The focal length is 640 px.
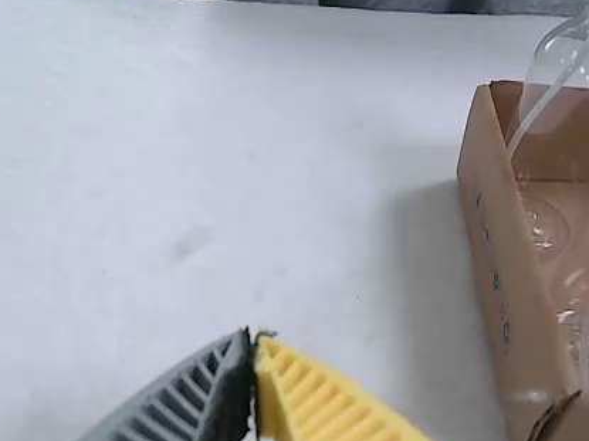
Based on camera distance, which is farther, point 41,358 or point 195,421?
point 41,358

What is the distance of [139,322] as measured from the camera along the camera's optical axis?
0.985 ft

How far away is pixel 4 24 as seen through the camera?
493 mm

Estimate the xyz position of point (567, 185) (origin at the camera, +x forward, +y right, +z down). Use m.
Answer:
(0.361, 0.153, -0.020)

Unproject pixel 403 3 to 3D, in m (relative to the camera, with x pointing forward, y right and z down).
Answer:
(0.576, 0.098, -0.195)

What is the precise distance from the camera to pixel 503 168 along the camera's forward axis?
0.276 metres

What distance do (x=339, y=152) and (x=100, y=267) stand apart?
0.157 metres

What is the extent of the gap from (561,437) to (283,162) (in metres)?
0.223

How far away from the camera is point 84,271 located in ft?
1.057

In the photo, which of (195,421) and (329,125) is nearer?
(195,421)

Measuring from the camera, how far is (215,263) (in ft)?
1.071

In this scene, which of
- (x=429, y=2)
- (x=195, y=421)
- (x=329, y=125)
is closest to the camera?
(x=195, y=421)

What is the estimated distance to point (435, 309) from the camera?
1.008 feet

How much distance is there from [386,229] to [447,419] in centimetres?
11.1

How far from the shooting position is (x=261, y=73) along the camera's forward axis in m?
0.452

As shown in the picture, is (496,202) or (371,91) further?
(371,91)

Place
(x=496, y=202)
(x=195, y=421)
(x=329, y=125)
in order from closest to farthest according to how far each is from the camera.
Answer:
(x=195, y=421) < (x=496, y=202) < (x=329, y=125)

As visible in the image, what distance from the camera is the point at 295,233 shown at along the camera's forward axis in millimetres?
342

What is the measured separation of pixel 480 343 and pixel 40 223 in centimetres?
23.4

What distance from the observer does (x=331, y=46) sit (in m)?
0.481

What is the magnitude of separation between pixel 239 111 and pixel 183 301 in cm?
15.8

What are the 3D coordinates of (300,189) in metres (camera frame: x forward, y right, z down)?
(0.366, 0.003, -0.018)

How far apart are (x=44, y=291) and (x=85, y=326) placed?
3.2cm
